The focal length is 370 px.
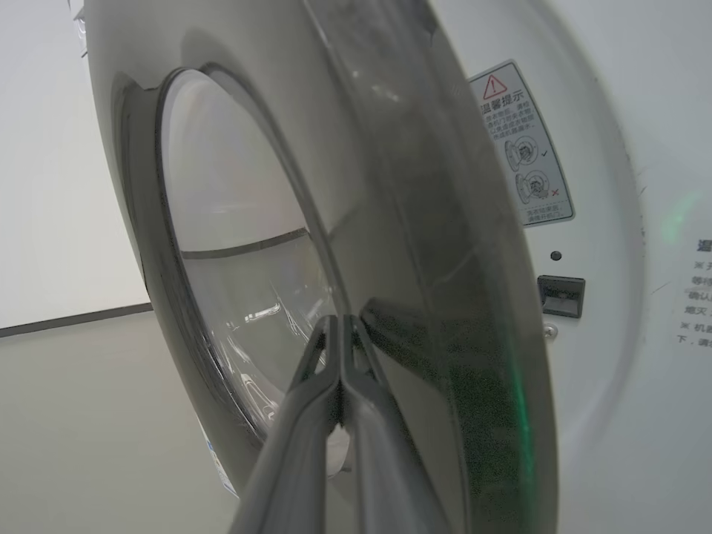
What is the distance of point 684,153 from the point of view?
0.164 metres

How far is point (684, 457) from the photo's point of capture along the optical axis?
0.616 feet

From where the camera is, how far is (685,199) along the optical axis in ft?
0.556

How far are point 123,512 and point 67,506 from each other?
0.146m

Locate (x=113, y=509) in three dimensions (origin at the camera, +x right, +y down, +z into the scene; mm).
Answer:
(-481, 483, 646)

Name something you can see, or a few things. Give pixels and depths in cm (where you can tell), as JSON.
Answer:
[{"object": "washing machine", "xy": [633, 414], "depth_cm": 20.7}, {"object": "door", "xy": [416, 244]}, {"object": "warning sticker", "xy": [520, 147], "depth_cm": 20.9}]

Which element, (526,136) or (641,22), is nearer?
(641,22)

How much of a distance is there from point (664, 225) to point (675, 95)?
0.185ft

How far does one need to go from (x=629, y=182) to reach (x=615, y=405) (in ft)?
0.414

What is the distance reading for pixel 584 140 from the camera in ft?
0.618

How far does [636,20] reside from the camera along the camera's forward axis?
0.157 m

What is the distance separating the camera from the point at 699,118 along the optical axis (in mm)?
154

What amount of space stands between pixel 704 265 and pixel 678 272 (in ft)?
0.036

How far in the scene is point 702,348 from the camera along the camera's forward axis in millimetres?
175

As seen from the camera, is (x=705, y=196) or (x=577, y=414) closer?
(x=705, y=196)

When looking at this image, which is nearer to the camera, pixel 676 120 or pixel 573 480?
pixel 676 120

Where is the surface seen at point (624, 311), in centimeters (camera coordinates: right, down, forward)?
(14.1, 2.4, 20.0)

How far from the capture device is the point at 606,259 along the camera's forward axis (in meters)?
0.199
